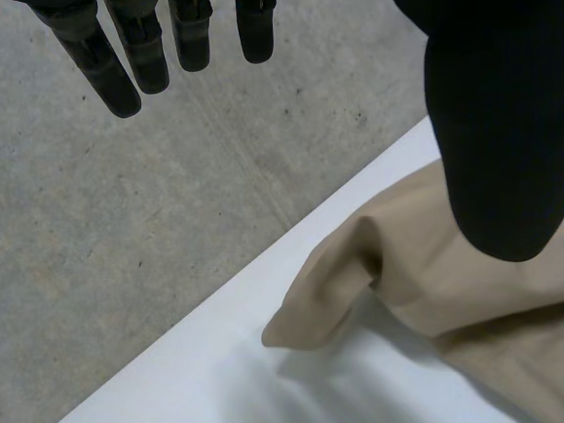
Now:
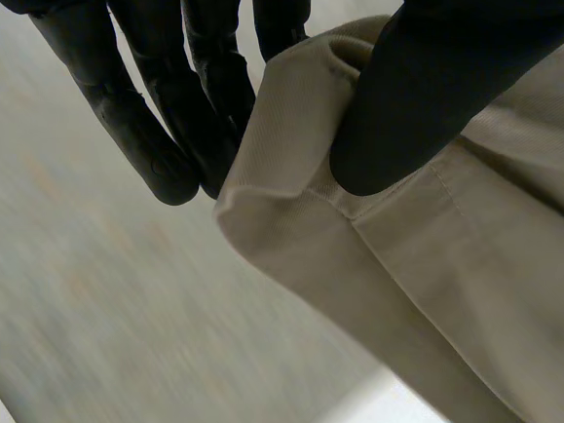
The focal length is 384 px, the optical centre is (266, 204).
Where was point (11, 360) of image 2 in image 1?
out of view
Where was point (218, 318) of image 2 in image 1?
[44, 191]
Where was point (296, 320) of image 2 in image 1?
[148, 195]
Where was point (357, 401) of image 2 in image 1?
[219, 283]
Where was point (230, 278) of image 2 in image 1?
[59, 141]
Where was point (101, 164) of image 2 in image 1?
out of view
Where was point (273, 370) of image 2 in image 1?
[119, 254]
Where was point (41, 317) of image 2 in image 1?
out of view
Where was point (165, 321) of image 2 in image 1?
out of view
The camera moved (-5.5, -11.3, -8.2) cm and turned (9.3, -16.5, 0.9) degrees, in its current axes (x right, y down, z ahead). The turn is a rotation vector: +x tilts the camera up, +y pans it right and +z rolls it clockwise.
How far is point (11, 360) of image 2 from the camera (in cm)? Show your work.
Match in image 1: out of view, so can't triangulate
Depth by eye: about 57.2 cm
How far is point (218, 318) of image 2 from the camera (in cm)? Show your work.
Match in image 1: (44, 191)
Lens distortion: small
With the camera's turn undone = (44, 191) rotated by (-9.3, 16.5, -0.9) degrees = (173, 254)
Shift in y = 254 - 318 = -64 px
Pixels from centre = 254 - 204 = 50 px
Depth = (focal length * move down - pixels from centre * move ahead) / shift = (384 * (-11.3) - 50 * (-8.2)) / (-64) = (-4339.2 - (-410)) / (-64) = -3929.2 / (-64) = 61.4 cm
